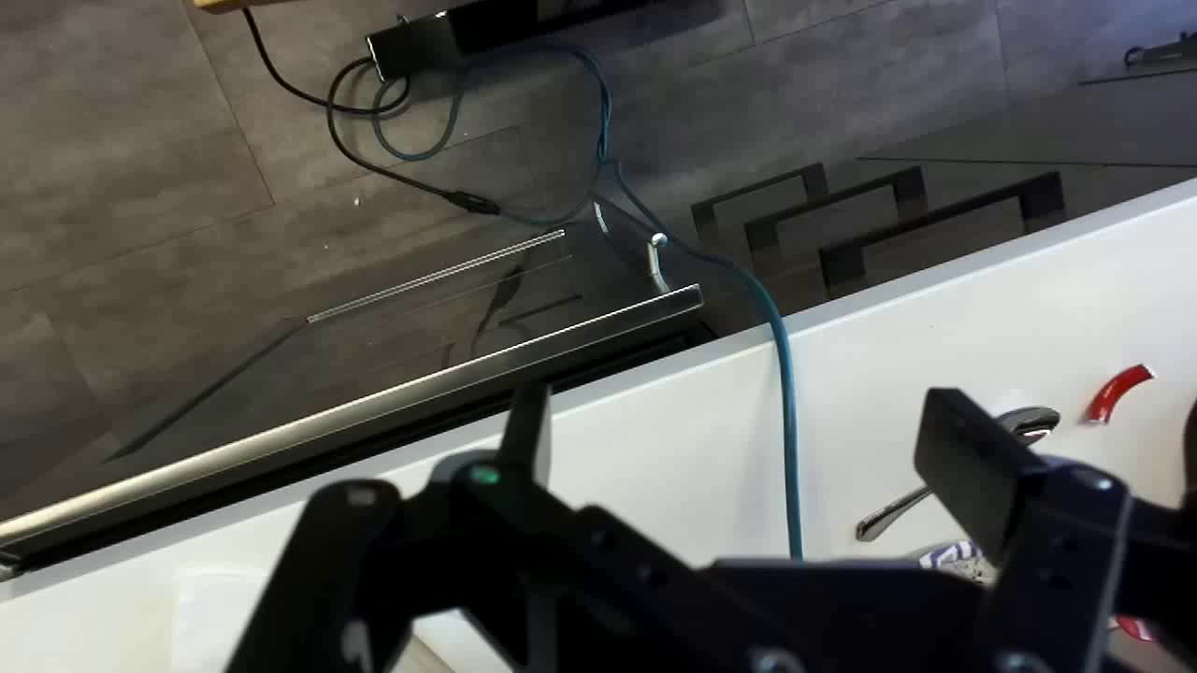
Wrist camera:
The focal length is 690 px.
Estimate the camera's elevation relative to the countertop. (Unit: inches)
17.5 inches
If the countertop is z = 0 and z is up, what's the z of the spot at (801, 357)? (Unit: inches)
0.0 inches
